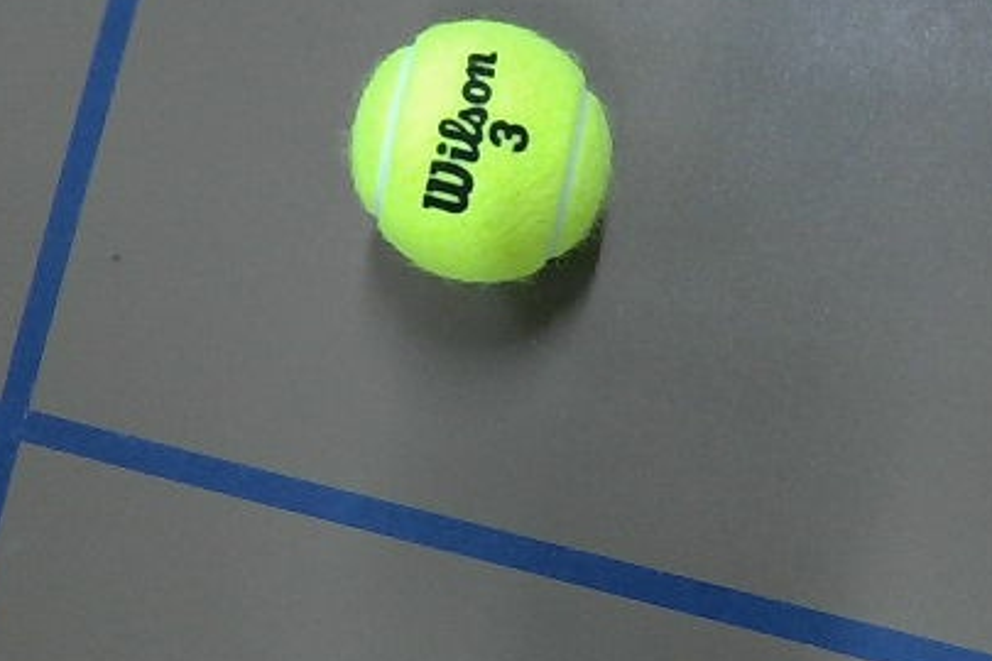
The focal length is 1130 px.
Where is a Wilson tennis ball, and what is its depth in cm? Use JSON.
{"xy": [478, 128], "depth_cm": 27.6}
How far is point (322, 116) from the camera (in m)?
0.348
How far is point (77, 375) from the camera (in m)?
0.352
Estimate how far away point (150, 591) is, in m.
0.345
